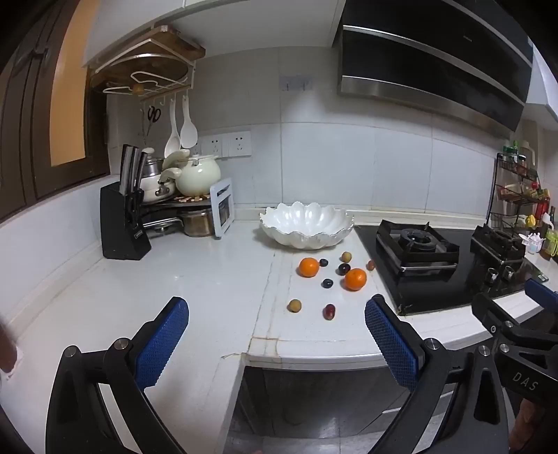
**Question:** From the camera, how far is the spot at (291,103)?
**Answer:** That's 640 mm.

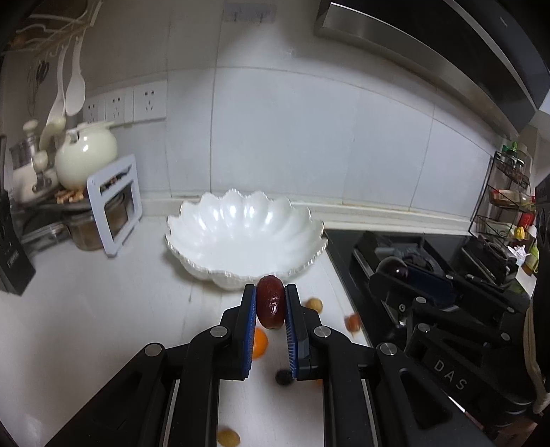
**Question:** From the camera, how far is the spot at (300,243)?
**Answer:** That's 423 mm.

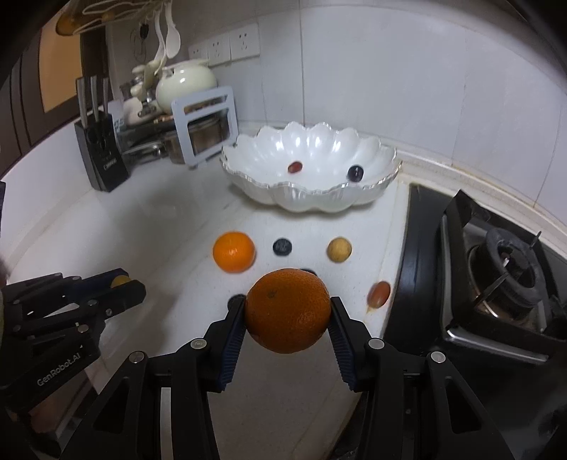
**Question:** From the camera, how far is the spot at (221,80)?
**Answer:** That's 456 mm.

